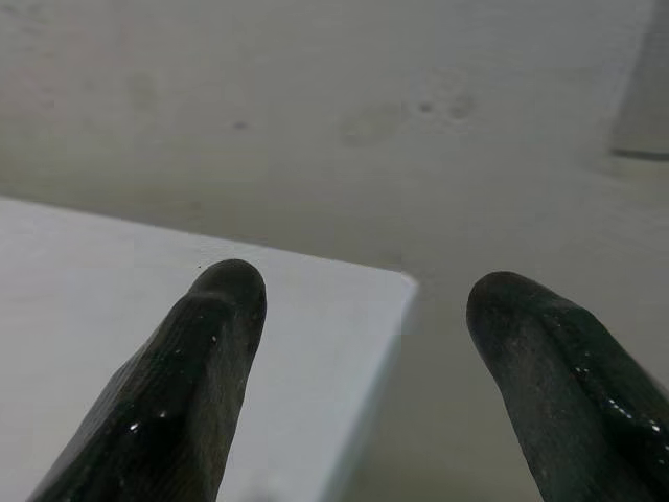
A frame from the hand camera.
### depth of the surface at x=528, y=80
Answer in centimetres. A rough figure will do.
42 cm

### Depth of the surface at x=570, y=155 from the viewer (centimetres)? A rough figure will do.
43 cm

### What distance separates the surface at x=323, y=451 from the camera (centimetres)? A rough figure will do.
23 cm

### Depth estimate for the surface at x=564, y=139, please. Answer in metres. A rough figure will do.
0.43 m

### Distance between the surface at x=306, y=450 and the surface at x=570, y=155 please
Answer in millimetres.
381 mm

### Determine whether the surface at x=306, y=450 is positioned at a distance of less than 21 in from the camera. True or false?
true

